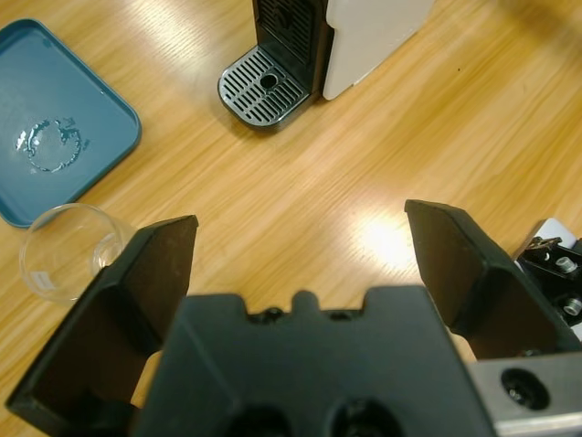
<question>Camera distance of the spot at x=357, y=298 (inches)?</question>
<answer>Its depth is about 10.9 in.</answer>
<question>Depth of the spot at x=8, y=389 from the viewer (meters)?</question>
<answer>0.241 m, roughly.</answer>
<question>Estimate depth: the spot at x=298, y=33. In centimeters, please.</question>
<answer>Depth: 25.0 cm.</answer>
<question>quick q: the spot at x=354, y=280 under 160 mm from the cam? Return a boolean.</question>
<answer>false</answer>
